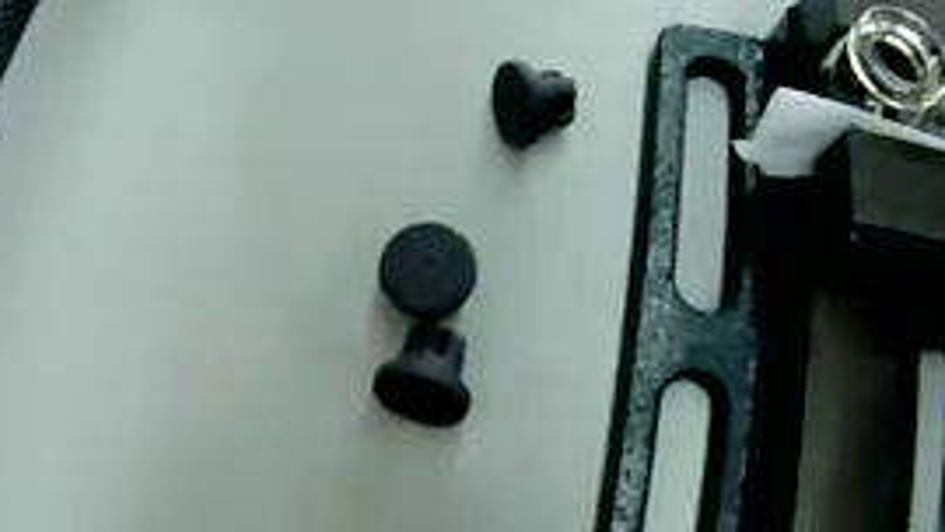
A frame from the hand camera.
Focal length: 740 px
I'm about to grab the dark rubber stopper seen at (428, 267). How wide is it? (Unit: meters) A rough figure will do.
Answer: Roughly 0.02 m
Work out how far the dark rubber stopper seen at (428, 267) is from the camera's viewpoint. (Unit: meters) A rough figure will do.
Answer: Roughly 0.14 m
